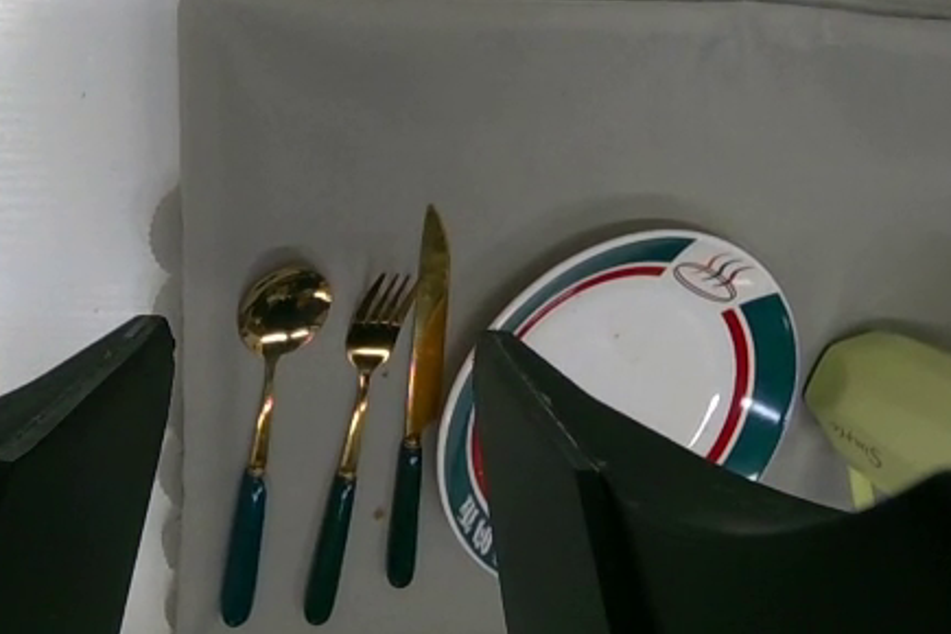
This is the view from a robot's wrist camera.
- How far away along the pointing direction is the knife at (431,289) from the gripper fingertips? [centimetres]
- roughly 14.8 centimetres
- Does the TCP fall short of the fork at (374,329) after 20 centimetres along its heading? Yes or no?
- no
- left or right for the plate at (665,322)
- right
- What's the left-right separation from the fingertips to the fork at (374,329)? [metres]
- right: 0.015 metres
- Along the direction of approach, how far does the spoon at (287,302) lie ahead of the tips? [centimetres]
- roughly 12.6 centimetres
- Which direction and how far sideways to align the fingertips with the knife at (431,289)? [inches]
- right: 1.6 inches
